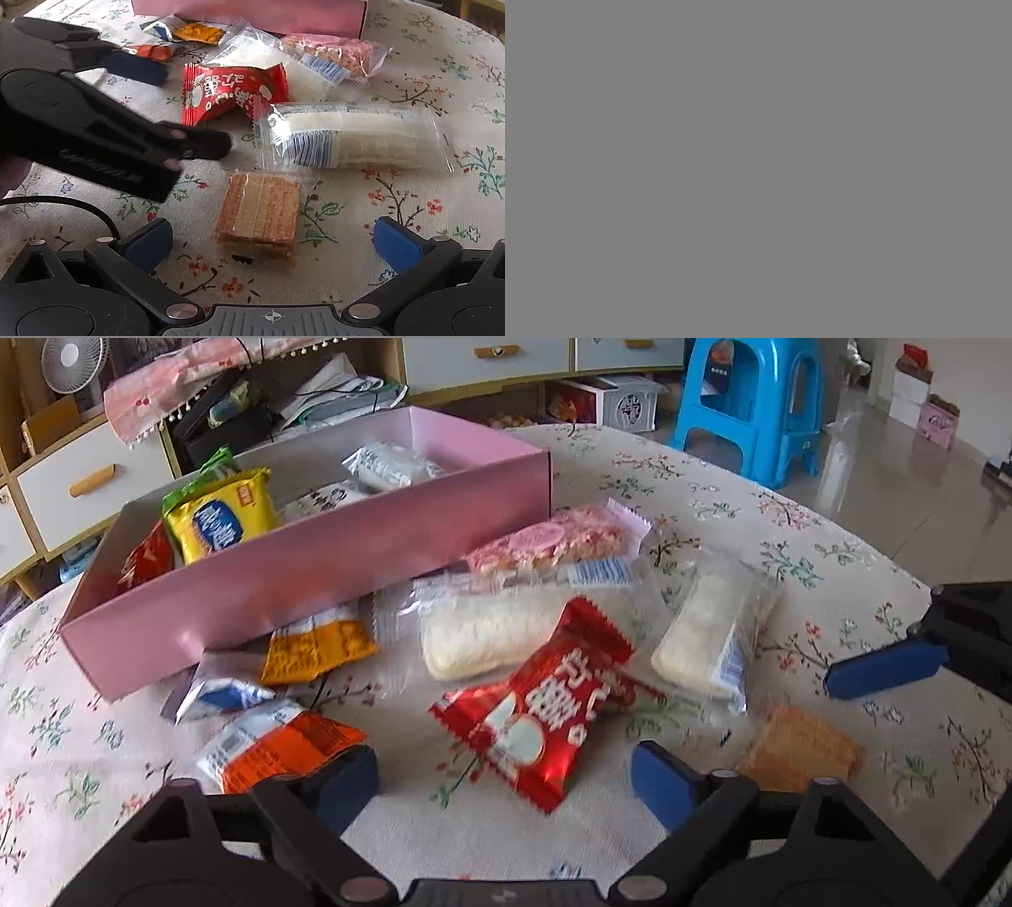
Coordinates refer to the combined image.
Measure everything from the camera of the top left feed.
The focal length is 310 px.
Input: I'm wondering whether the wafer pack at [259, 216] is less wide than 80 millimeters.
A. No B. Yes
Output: B
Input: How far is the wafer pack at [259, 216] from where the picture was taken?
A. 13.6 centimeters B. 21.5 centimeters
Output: A
